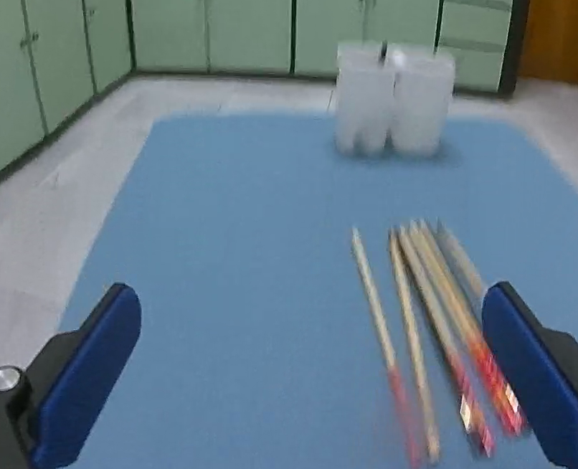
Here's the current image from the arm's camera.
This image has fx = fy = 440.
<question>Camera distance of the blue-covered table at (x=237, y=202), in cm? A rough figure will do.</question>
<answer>47cm.</answer>
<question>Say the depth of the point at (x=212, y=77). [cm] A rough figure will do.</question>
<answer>229cm.</answer>
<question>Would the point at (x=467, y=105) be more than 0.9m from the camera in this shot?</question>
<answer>Yes.</answer>
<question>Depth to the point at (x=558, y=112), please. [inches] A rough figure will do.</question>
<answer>80in.</answer>
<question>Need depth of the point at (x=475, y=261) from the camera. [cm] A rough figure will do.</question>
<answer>39cm.</answer>
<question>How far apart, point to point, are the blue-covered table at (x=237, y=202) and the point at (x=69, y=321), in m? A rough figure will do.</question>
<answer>0.22m.</answer>
